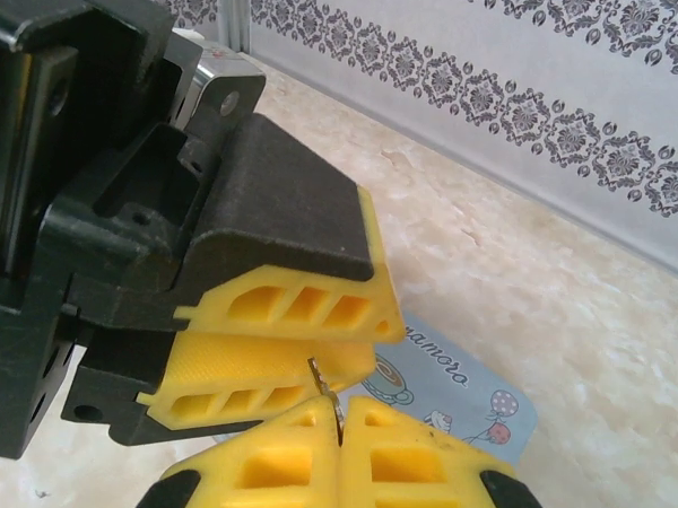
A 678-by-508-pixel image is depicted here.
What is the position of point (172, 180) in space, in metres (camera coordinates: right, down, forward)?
(-0.033, -0.015, 0.089)

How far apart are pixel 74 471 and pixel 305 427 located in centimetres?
27.2

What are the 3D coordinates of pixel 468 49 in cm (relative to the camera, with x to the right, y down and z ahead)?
(15.9, -25.1, 54.1)

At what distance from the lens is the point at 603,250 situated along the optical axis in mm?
486

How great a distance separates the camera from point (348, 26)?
0.637 metres

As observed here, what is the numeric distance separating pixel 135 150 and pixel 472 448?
80 millimetres

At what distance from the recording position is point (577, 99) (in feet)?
1.604

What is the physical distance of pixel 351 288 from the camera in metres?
0.094

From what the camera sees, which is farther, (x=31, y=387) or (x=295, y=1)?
(x=295, y=1)

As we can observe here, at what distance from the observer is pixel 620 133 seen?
0.476 metres

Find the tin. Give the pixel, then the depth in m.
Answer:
(480,413), 0.251 m

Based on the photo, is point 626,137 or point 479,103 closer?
point 626,137

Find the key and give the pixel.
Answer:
(323, 388)

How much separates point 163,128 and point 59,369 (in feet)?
0.192

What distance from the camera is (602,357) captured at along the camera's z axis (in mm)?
383

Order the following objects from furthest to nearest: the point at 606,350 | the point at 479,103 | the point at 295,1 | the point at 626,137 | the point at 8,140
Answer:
the point at 295,1 > the point at 479,103 > the point at 626,137 > the point at 606,350 > the point at 8,140

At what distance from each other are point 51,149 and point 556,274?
467mm

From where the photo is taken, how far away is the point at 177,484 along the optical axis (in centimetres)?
6.0

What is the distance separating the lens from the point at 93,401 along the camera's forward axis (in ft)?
0.313
